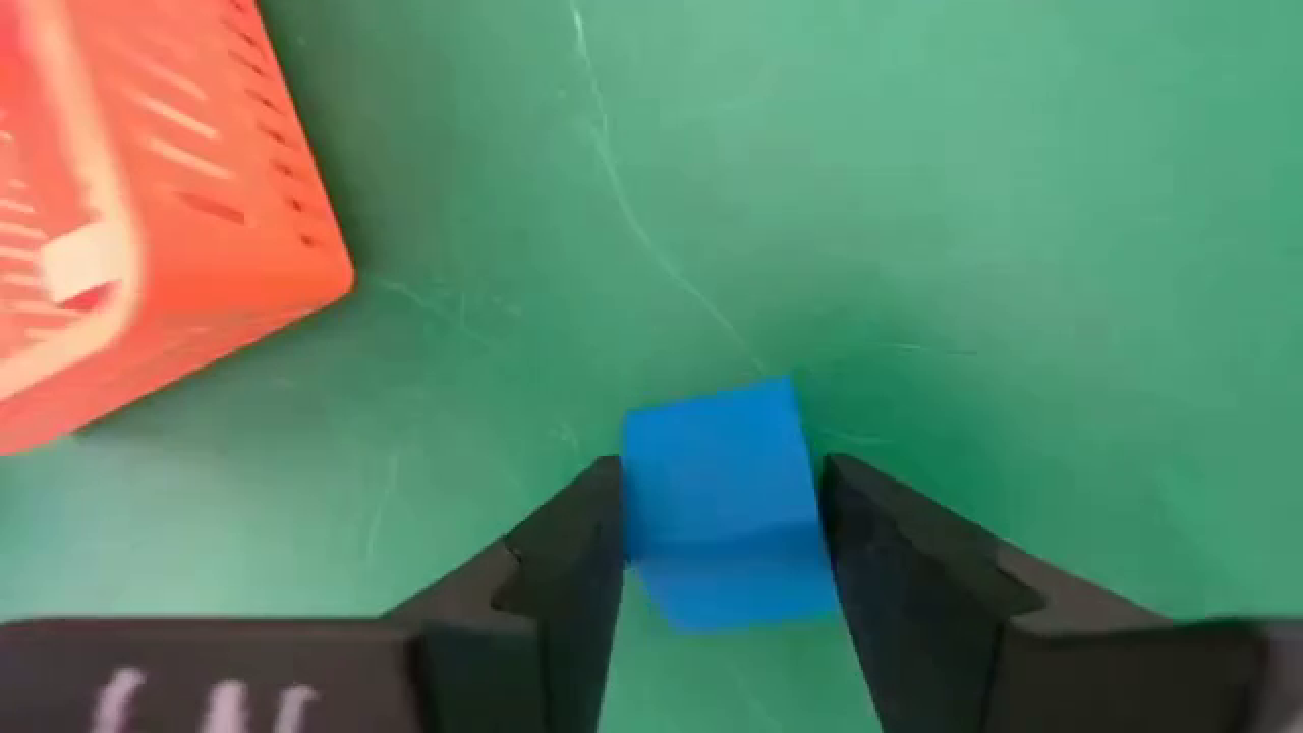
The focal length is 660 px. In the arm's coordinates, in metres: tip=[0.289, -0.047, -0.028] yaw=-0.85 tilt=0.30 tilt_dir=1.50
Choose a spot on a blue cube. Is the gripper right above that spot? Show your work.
Blue cube: pixel (717, 499)
Spot straight below the gripper: (716, 478)
Gap right in the image ~ 0.001 m
Gap up in the image ~ 0.002 m
Image right, in the arm's axes = (cos(yaw), sin(yaw)) = (cos(-0.85), sin(-0.85)) = (0.660, -0.751)
Image up, in the arm's axes = (-sin(yaw), cos(yaw)) = (0.751, 0.660)
Move = gap right * image right + gap up * image up = 0.001 * (0.660, -0.751) + 0.002 * (0.751, 0.660) = (0.002, 0.001) m
Target = tip + move = (0.289, -0.047) + (0.002, 0.001) = (0.291, -0.046) m
Distance to move = sqrt(0.002**2 + 0.001**2) = 0.002 m
Lined up (within 0.02 m)? 0.002 < 0.02, so yes
